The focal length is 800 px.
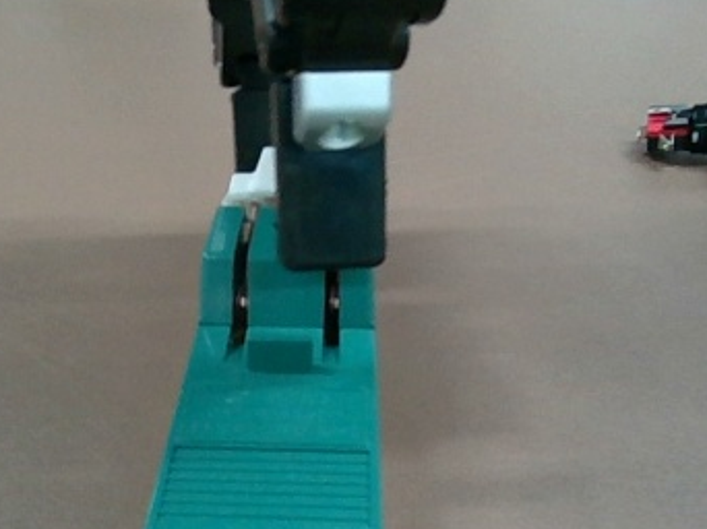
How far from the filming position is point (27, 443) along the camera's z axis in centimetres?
19.7

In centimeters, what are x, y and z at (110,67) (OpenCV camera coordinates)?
(-14.4, -11.6, 48.3)

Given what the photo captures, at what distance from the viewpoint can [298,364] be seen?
17.5 centimetres

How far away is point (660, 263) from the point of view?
0.947ft

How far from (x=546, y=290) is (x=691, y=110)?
0.491 feet

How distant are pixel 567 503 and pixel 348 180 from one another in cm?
9.1

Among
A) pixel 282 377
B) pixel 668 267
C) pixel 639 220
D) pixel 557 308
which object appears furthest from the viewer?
pixel 639 220

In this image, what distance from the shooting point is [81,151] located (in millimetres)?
370

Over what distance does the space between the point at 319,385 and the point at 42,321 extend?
0.12 metres

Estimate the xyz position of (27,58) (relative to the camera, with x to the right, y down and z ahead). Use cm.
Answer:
(-20.1, -12.6, 49.8)

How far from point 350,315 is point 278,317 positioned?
0.059 feet

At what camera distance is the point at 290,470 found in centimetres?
15.0

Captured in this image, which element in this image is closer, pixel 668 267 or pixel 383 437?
pixel 383 437

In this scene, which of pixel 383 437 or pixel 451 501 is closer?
pixel 451 501

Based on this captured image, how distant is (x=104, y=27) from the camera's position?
1.850 ft

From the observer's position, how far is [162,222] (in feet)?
1.01

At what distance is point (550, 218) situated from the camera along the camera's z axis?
0.32 meters

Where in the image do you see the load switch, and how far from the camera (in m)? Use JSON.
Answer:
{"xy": [259, 472], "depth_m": 0.150}
